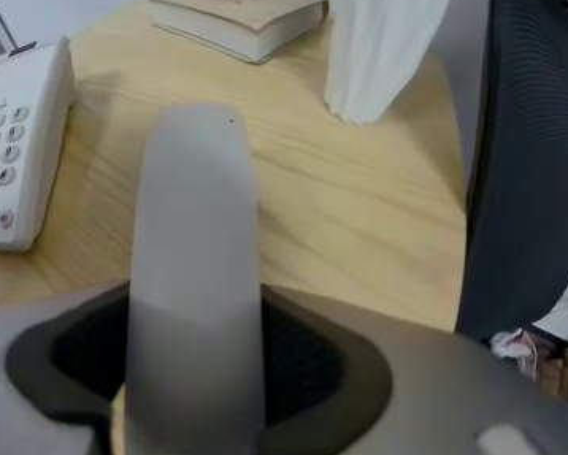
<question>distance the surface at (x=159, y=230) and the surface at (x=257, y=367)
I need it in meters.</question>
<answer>about 0.070 m</answer>
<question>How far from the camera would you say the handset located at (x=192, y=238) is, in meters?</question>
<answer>about 0.097 m</answer>
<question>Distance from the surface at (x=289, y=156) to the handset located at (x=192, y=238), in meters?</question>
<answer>about 0.119 m</answer>
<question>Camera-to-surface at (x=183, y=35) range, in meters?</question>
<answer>about 0.238 m</answer>
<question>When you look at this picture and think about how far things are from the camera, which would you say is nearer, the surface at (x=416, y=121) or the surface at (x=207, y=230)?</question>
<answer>the surface at (x=207, y=230)</answer>
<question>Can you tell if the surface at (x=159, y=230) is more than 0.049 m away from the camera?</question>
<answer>yes</answer>
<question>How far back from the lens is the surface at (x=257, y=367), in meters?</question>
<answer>about 0.098 m</answer>
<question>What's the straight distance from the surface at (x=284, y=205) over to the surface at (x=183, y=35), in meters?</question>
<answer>about 0.281 m</answer>
